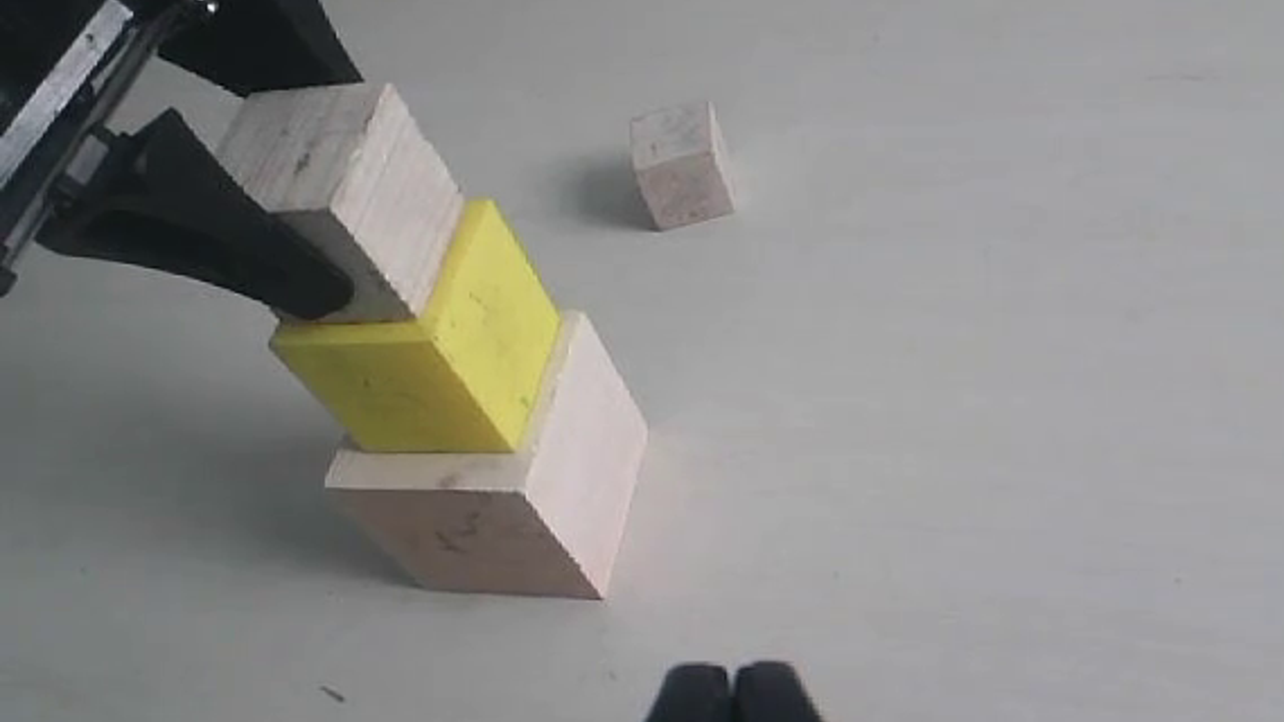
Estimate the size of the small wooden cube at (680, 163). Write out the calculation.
True size ≈ 5.4 cm
Endpoints: (667, 110), (695, 222)
Size in pixels = √((695 - 667)² + (222 - 110)²) = 115 px
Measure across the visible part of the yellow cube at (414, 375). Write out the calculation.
True size ≈ 8.3 cm
Endpoints: (342, 423), (544, 292)
Size in pixels = √((544 - 342)² + (423 - 292)²) = 241 px
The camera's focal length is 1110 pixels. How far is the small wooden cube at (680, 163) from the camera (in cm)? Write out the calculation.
Depth = focal length × true size / size in pixels = 1110 × 5.4 / 115 = 52.1 cm
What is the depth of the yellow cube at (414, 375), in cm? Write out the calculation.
Depth = focal length × true size / size in pixels = 1110 × 8.3 / 241 = 38.2 cm
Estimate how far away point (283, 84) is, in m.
0.33
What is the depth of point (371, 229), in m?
0.32
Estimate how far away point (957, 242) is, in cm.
48.7
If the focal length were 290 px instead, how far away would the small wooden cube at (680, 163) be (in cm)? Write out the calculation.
Depth = focal length × true size / size in pixels = 290 × 5.4 / 115 = 13.6 cm
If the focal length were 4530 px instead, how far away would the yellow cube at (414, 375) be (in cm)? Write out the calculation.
Depth = focal length × true size / size in pixels = 4530 × 8.3 / 241 = 156.0 cm
